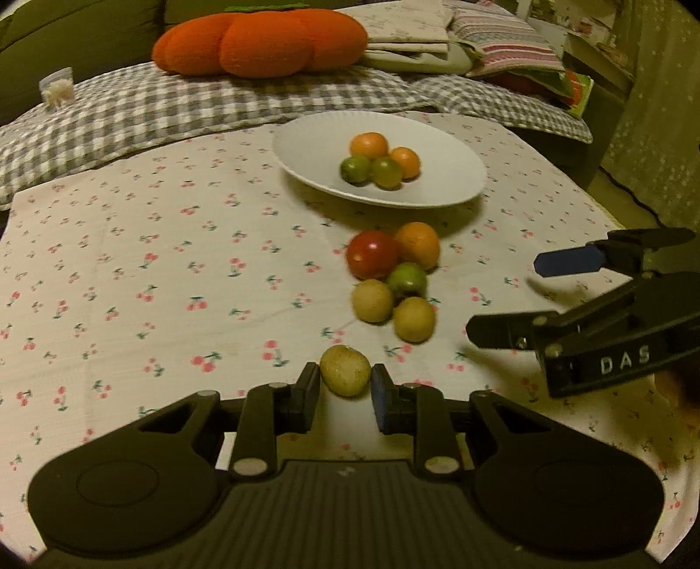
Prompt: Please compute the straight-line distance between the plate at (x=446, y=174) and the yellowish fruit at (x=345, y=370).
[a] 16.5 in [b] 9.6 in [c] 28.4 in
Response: b

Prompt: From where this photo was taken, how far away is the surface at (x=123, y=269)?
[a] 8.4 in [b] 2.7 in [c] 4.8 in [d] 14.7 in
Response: a

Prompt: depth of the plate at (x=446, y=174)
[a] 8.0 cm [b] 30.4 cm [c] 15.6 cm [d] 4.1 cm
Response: b

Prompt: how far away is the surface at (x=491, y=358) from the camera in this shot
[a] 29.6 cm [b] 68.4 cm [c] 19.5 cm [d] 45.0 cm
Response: c

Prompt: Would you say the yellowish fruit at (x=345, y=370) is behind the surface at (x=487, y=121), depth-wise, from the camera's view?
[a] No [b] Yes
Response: a

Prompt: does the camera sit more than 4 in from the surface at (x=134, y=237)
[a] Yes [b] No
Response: a

